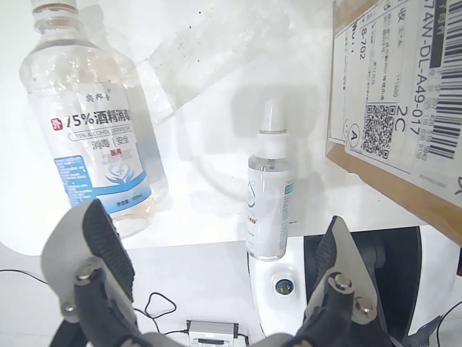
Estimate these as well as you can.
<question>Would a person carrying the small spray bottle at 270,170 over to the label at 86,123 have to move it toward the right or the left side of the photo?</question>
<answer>left</answer>
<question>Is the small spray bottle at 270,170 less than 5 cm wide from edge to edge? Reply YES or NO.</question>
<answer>YES</answer>
